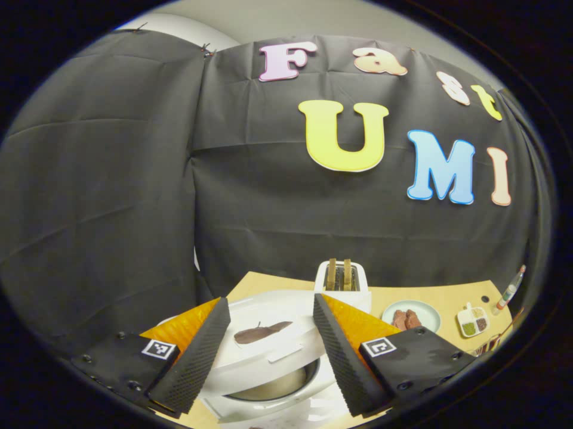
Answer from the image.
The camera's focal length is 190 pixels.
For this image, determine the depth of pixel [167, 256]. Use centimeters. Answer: 71.9
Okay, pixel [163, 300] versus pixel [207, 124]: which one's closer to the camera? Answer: pixel [163, 300]
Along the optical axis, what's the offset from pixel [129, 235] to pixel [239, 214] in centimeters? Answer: 26.7
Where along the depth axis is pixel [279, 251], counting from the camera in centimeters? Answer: 81.8
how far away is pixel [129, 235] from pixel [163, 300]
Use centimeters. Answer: 39.5
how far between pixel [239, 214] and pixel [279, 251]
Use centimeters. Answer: 25.8
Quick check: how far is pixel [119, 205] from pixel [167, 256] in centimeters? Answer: 34.7
